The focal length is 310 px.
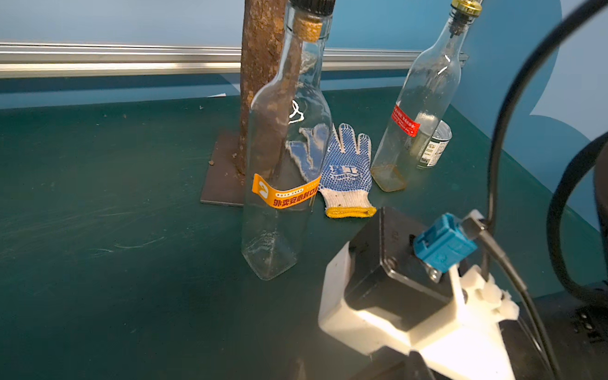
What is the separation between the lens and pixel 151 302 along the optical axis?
32.1 centimetres

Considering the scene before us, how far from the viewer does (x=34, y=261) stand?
33.2 centimetres

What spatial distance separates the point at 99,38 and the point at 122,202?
0.763 ft

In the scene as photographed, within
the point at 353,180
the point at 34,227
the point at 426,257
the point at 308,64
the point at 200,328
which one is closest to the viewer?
the point at 426,257

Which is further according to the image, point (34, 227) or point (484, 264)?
point (34, 227)

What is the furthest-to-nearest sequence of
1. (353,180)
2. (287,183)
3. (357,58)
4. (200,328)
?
(357,58), (353,180), (200,328), (287,183)

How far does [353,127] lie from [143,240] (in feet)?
1.21

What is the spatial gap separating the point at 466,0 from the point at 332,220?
0.29 meters

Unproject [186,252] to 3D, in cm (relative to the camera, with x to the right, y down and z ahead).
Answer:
(-12.0, 6.2, 35.9)

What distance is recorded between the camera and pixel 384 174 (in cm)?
46.5

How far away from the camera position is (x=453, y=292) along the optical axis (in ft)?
0.34

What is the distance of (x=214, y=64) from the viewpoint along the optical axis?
49.6 centimetres

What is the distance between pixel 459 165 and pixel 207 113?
0.45m

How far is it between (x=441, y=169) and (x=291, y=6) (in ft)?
1.43

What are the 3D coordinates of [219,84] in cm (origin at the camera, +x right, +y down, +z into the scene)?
(-13.5, -16.5, 54.6)

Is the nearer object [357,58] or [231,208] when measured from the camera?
[231,208]

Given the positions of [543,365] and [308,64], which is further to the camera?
[308,64]

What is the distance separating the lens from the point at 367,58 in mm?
610

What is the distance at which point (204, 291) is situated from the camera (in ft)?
1.09

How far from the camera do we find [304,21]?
19.3 centimetres

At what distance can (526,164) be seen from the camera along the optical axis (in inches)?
24.82

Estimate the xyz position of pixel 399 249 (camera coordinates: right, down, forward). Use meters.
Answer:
(0.033, 0.019, 0.103)

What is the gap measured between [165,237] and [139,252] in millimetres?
26
